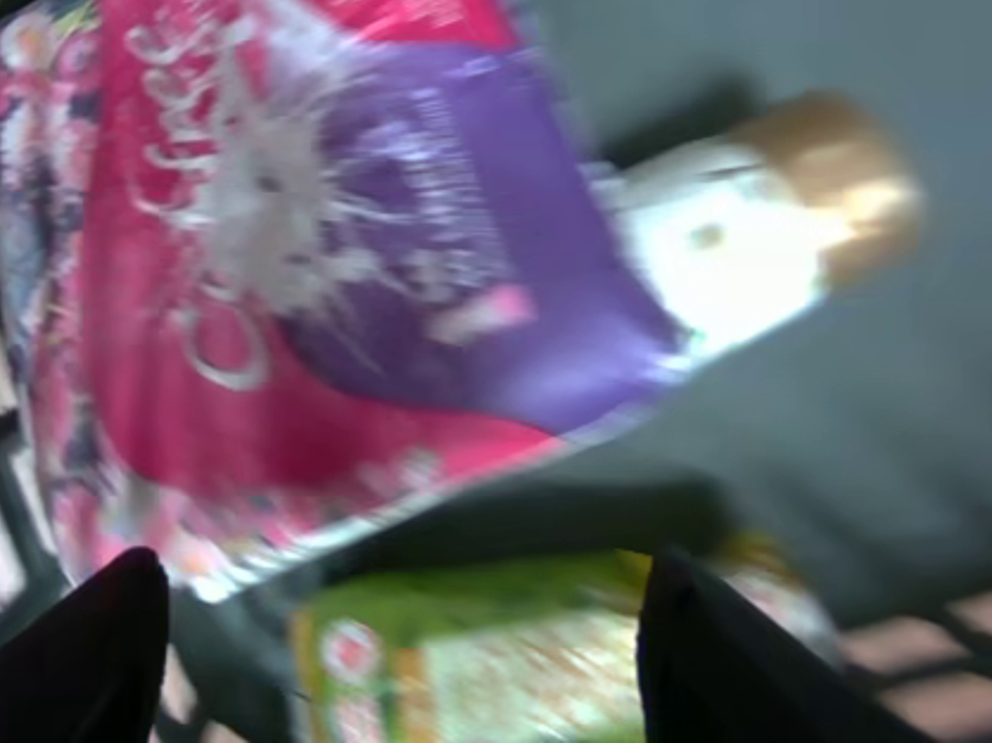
**Question:** Is the green packet seen at column 478, row 651 leftward or rightward of the gripper?
**Answer:** Right

**Question:** By how much should the gripper move forward to bring its tips level with the green packet seen at column 478, row 651?
**Answer:** Around 6.0 centimetres

**Question:** To line the tool tip up with the green packet seen at column 478, row 651, do you move up or down in the image?
**Answer:** Down

